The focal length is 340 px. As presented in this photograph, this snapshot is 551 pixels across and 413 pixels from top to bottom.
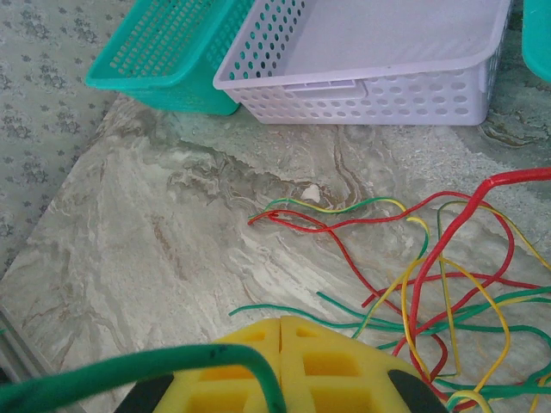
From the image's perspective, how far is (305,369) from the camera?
68 mm

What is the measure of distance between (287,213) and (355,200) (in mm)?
64

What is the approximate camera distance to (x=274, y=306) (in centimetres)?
29.2

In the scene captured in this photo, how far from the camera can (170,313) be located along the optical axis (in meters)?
0.351

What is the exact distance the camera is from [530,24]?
0.172m

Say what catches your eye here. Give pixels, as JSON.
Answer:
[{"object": "green cable", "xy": [129, 370]}]

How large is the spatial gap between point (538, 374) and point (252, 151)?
31.6 centimetres

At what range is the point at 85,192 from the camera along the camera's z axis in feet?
1.842

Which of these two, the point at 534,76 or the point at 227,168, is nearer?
the point at 534,76

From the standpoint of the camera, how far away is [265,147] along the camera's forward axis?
15.29 inches

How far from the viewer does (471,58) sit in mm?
205

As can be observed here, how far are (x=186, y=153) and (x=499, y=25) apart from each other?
0.369 metres

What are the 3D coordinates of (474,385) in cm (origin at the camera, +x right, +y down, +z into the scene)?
(12.0, 10.8, 20.1)

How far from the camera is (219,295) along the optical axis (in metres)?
0.329

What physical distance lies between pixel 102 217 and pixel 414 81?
1.497 feet

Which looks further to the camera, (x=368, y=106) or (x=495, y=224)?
(x=368, y=106)

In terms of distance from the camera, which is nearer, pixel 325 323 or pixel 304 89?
pixel 325 323

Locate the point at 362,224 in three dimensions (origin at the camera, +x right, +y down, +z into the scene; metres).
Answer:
(0.073, 0.015, 0.287)
